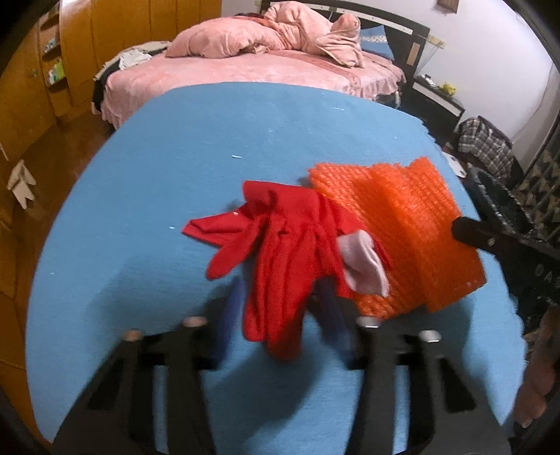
Input: Which has the lower depth value, pixel (x=117, y=211) or pixel (x=334, y=278)?
(1) pixel (x=334, y=278) (2) pixel (x=117, y=211)
Output: (1) pixel (x=334, y=278)
Input: Which has the lower depth value, pixel (x=316, y=404) or pixel (x=249, y=156)?
(1) pixel (x=316, y=404) (2) pixel (x=249, y=156)
Output: (1) pixel (x=316, y=404)
Input: Which has the lower depth value, pixel (x=159, y=123) or pixel (x=274, y=87)?
(1) pixel (x=159, y=123) (2) pixel (x=274, y=87)
Output: (1) pixel (x=159, y=123)
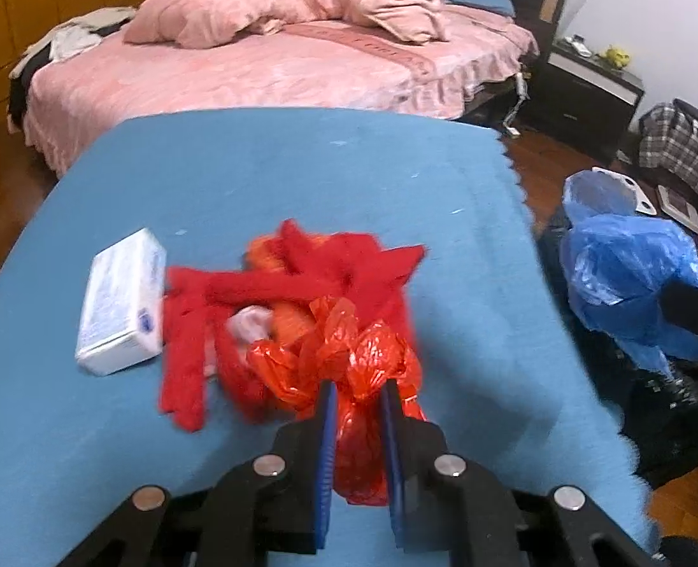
Input: Which has the lower depth value, pixel (x=488, y=9) or pixel (x=262, y=394)?
(1) pixel (x=488, y=9) (2) pixel (x=262, y=394)
Output: (2) pixel (x=262, y=394)
Input: Which has the lower depth value, pixel (x=304, y=447) or pixel (x=640, y=70)?
(1) pixel (x=304, y=447) (2) pixel (x=640, y=70)
Output: (1) pixel (x=304, y=447)
Input: Which has the lower depth value, pixel (x=559, y=192) or pixel (x=178, y=196)?
(1) pixel (x=178, y=196) (2) pixel (x=559, y=192)
Output: (1) pixel (x=178, y=196)
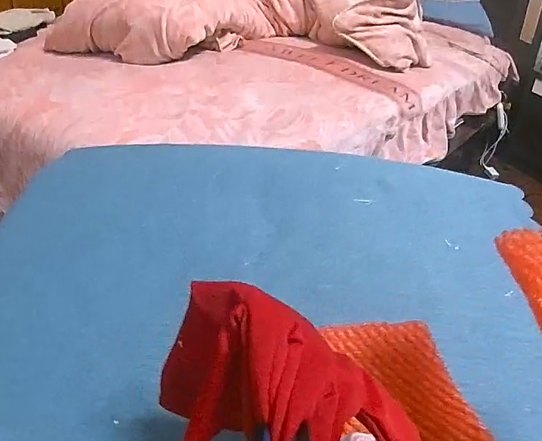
Input: Which has the lower depth value, pixel (x=130, y=125) or pixel (x=461, y=139)?
(1) pixel (x=461, y=139) (2) pixel (x=130, y=125)
Output: (2) pixel (x=130, y=125)
Input: Which has the lower depth value, pixel (x=535, y=334) or pixel (x=324, y=397)?
(1) pixel (x=535, y=334) (2) pixel (x=324, y=397)
Output: (2) pixel (x=324, y=397)
Input: Which has the lower depth value, pixel (x=141, y=270) or pixel (x=421, y=180)?
(1) pixel (x=421, y=180) (2) pixel (x=141, y=270)
Output: (2) pixel (x=141, y=270)
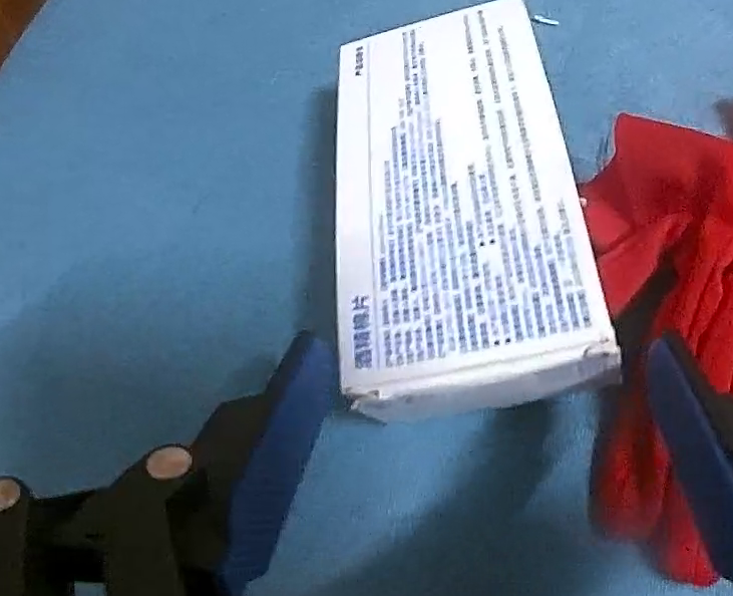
Input: Which has the lower depth value, pixel (x=22, y=97) or pixel (x=100, y=371)?
(1) pixel (x=100, y=371) (2) pixel (x=22, y=97)
Output: (1) pixel (x=100, y=371)
Input: Which has the lower depth value, pixel (x=30, y=169) or pixel (x=109, y=419)?
(1) pixel (x=30, y=169) (2) pixel (x=109, y=419)
Output: (2) pixel (x=109, y=419)
Input: Which has the lower depth value, pixel (x=234, y=331) or pixel (x=335, y=573)?
(1) pixel (x=234, y=331) (2) pixel (x=335, y=573)
Output: (2) pixel (x=335, y=573)
